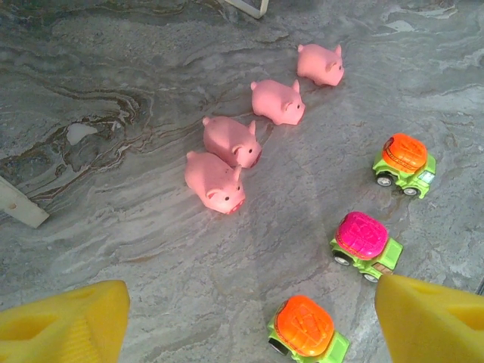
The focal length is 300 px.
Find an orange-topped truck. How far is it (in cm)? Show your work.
Pixel: (404, 164)
Endpoints: (398, 185), (415, 139)
Size in the image = sqrt((415 - 398)^2 + (185 - 139)^2) = 49 px
Actual size: about 3.8 cm
Distance = focal length * actual size / size in the image = 300 * 3.8 / 49 = 23.3 cm
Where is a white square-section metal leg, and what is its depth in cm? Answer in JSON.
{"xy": [16, 204], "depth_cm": 16.5}
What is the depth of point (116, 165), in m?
0.221
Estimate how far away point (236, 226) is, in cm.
21.3
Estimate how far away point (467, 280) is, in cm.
21.9
